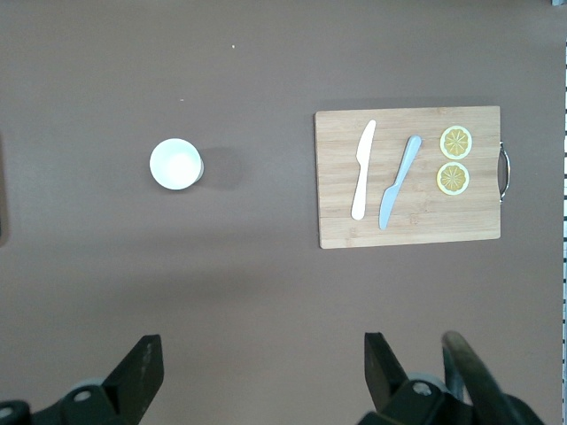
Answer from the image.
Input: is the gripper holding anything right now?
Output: No, it's empty.
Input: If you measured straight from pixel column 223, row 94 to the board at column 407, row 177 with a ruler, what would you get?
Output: 13.7 inches
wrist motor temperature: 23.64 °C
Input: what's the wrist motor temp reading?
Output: The wrist motor temperature is 23.64 °C.
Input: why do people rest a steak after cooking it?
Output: Resting lets the juices settle so less runs out when it's cut.
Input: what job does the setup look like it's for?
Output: It looks like a simple kitchen or food prep task set up on a tabletop.
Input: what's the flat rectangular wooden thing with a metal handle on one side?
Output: It's a cutting board.
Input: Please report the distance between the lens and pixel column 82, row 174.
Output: 23.0 inches
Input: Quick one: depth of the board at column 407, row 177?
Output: 23.5 inches
